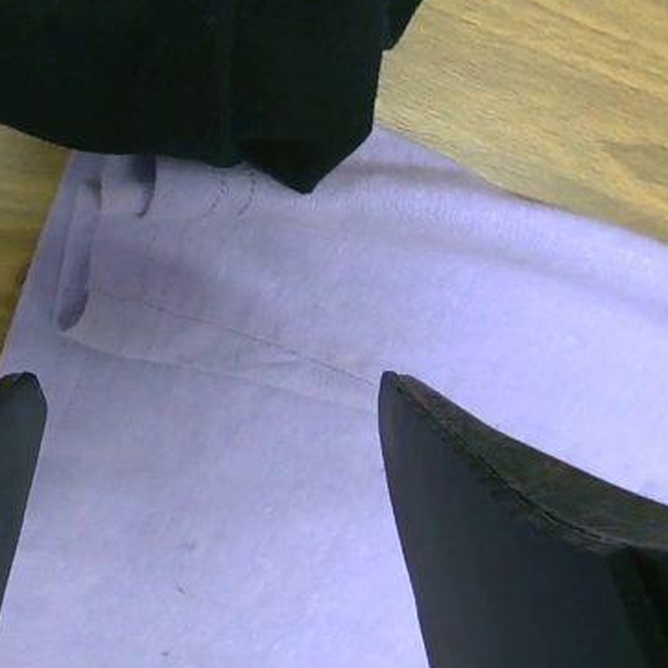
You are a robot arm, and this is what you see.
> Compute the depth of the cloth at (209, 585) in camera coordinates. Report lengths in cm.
20.9
